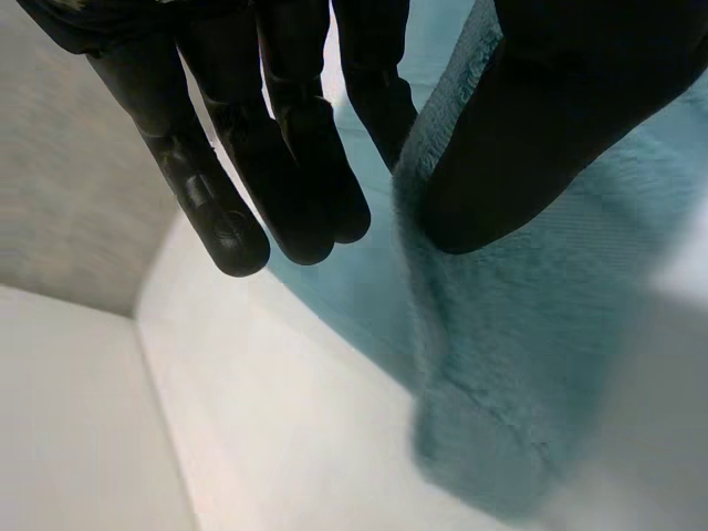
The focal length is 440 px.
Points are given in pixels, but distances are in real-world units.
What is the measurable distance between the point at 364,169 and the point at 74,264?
18.61 inches

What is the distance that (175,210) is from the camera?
2.194ft

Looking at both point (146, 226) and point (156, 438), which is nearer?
point (156, 438)

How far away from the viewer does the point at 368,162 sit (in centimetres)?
41.6

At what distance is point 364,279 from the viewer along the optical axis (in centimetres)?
36.6

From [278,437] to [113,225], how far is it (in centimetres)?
44.8

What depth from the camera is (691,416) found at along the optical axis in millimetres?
174

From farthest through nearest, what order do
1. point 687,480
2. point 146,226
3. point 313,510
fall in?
point 146,226
point 313,510
point 687,480

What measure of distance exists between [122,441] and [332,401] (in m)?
0.244

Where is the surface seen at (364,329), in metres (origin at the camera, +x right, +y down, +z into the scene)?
(0.007, 0.047, 0.344)

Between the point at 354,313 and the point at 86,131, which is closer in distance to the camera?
the point at 354,313

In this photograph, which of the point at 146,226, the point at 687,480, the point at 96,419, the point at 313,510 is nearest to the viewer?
the point at 687,480

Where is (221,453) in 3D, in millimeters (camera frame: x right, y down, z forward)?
(-122, 168, 395)

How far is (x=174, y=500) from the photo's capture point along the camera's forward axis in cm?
39.3

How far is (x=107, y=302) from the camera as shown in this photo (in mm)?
662

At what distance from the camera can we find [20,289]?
599 millimetres

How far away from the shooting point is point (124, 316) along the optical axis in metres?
0.665

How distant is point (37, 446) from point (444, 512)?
0.359 m

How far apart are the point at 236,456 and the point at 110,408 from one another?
0.584 ft

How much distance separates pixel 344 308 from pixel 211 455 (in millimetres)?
191

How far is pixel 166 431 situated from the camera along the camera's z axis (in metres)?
0.462

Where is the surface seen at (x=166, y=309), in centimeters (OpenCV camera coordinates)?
(-25.2, 5.4, 57.9)

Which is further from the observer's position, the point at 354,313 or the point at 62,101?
the point at 62,101
